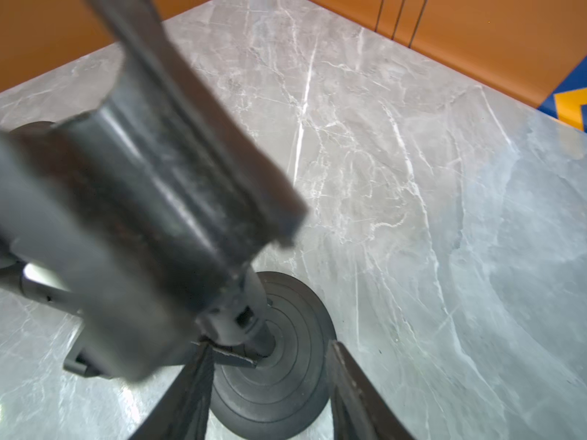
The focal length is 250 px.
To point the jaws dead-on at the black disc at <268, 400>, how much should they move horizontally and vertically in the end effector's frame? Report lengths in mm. For the TCP to aim directly at the black disc at <268, 400>, the required in-plane correction is 3 millimetres left and 99 millimetres down.
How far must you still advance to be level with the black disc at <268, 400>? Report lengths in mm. Along the tool axis, the black disc at <268, 400> sits beyond the tool tip by 38 millimetres.
